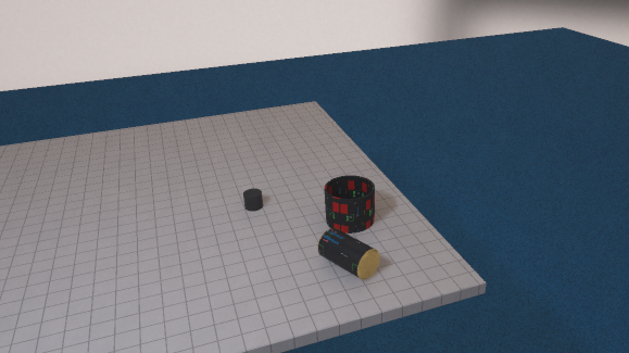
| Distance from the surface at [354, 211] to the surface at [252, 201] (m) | 0.27 |
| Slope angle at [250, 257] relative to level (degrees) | 0 |
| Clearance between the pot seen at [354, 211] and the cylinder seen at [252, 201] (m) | 0.17 |
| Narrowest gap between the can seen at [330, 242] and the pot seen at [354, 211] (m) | 0.06 |
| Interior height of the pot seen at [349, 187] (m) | 0.08 |
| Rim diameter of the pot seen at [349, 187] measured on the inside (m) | 0.11 |
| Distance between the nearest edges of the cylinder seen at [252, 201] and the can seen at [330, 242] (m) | 0.26 |
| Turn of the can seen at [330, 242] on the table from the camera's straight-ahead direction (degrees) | 41 |
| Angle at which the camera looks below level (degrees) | 28 |
